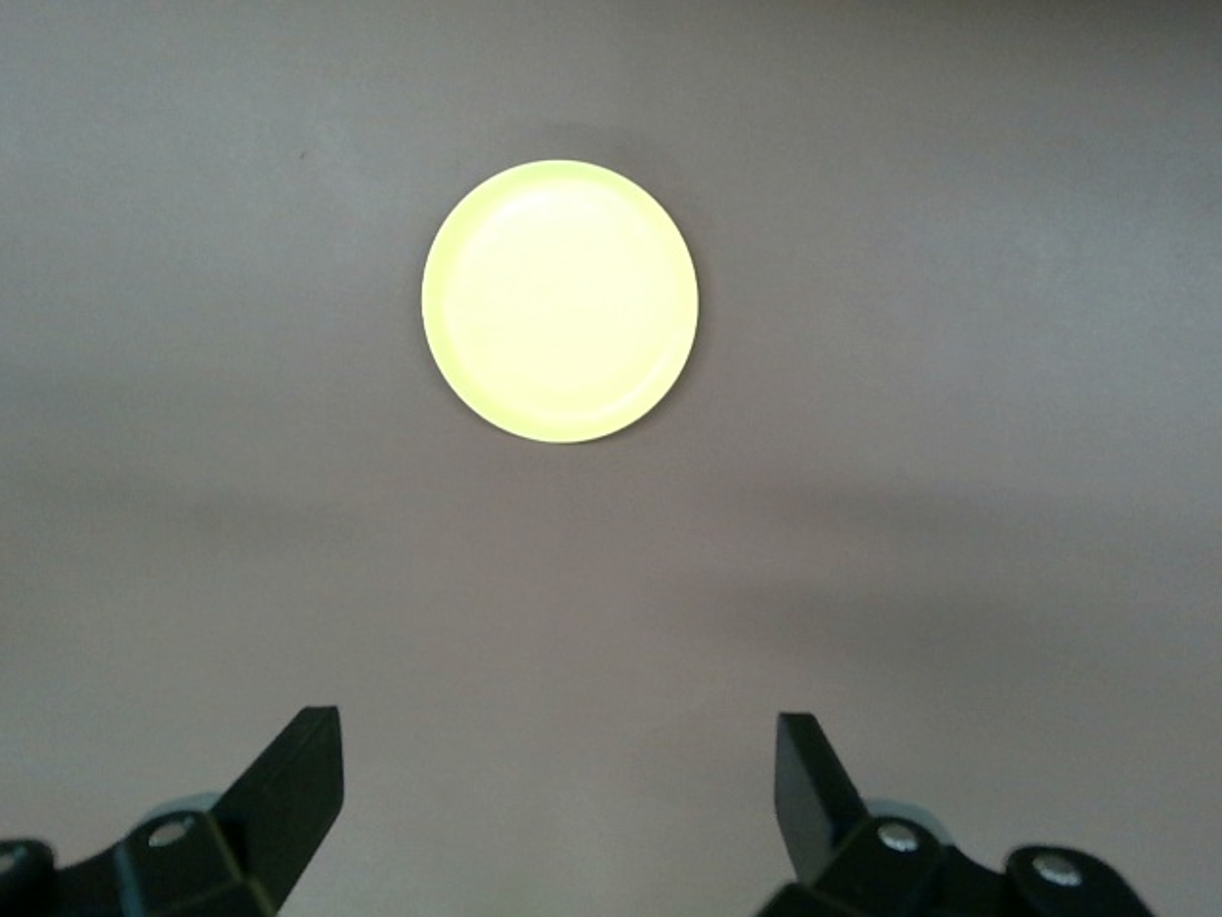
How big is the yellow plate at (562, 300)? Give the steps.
Physical size ≈ 18.8 cm
Edge pixels: (559, 161), (559, 442)
Size in pixels = 442 − 161 = 281 px
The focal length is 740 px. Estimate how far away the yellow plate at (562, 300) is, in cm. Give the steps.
Depth = focal length × physical size / size in pixels = 740 × 18.8 / 281 = 49.5 cm
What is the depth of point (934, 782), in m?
0.576
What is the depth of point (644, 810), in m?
0.589
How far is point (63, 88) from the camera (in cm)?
49.3
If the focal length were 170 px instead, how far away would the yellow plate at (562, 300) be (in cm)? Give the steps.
Depth = focal length × physical size / size in pixels = 170 × 18.8 / 281 = 11.4 cm
